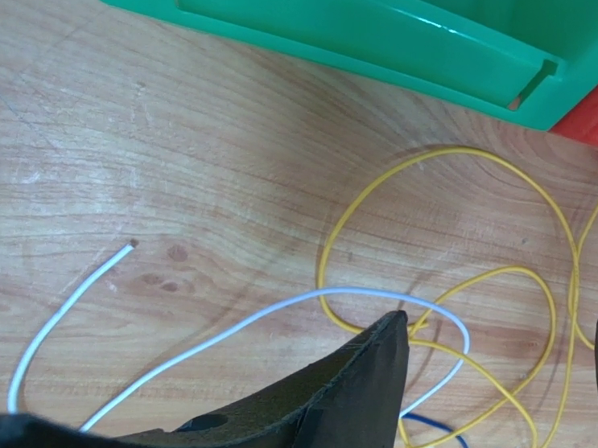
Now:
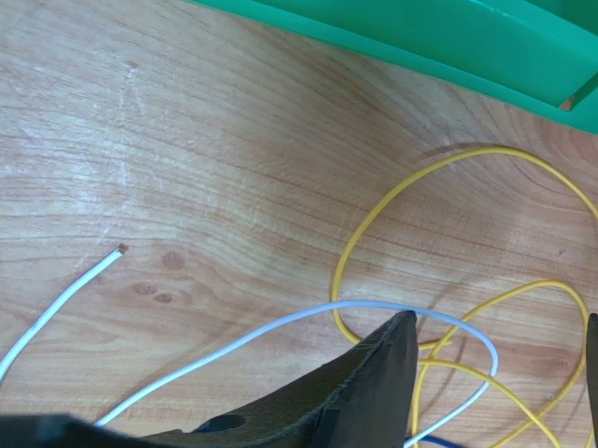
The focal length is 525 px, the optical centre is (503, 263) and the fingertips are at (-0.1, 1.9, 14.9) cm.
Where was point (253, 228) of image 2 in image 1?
[246, 223]
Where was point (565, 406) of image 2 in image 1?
[537, 385]
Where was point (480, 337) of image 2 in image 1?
[453, 320]
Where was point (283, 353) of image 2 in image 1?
[276, 336]
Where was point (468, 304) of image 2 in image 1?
[441, 290]
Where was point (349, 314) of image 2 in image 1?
[334, 300]
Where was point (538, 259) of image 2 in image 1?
[503, 247]
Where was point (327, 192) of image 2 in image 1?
[311, 190]
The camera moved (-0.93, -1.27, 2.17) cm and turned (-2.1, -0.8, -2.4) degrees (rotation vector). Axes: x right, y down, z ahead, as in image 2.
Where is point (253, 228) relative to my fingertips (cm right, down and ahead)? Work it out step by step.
Match in image 1: (246, 223)
Lens distortion: small
Without the rotation = (246, 223) rotated by (2.1, 0.8, 2.4) degrees = (256, 193)
Disparity in y = 193 - 228 = -35 px
Pixels from centre = 193 - 263 = -70 px
Depth = (focal length * move down - pixels from centre * move ahead) / disparity = (525 * (-1.27) - (-70) * 2.17) / (-35) = (-666.75 - (-151.9)) / (-35) = -514.85 / (-35) = 14.7 cm
Right of the camera = (x - centre x) * depth / focal length = (253 - 503) * 14.7 / 525 = -7.0 cm
Down from the camera = (y - centre y) * depth / focal length = (228 - 263) * 14.7 / 525 = -1.0 cm
From the fingertips = (right, down, depth) - fingertips = (-7.0, -1.0, 14.7) - (-0.1, 1.9, 14.9) = (-6.9, -2.9, -0.2) cm
If I closed now, would that point be between the fingertips? no
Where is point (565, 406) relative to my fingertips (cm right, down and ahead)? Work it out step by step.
Match in image 1: (537, 385)
Lens distortion: small
Without the rotation = (537, 385) rotated by (2.1, 0.8, 2.4) degrees = (539, 366)
Disparity in y = 366 - 406 = -40 px
Pixels from centre = 366 - 263 = 103 px
Depth = (focal length * move down - pixels from centre * move ahead) / disparity = (525 * (-1.27) - 103 * 2.17) / (-40) = (-666.75 - 223.51) / (-40) = -890.26 / (-40) = 22.3 cm
Right of the camera = (x - centre x) * depth / focal length = (565 - 503) * 22.3 / 525 = 2.6 cm
Down from the camera = (y - centre y) * depth / focal length = (406 - 263) * 22.3 / 525 = 6.1 cm
From the fingertips = (right, down, depth) - fingertips = (2.6, 6.1, 22.3) - (-0.1, 1.9, 14.9) = (2.7, 4.2, 7.4) cm
If I closed now, would that point be between the fingertips? no
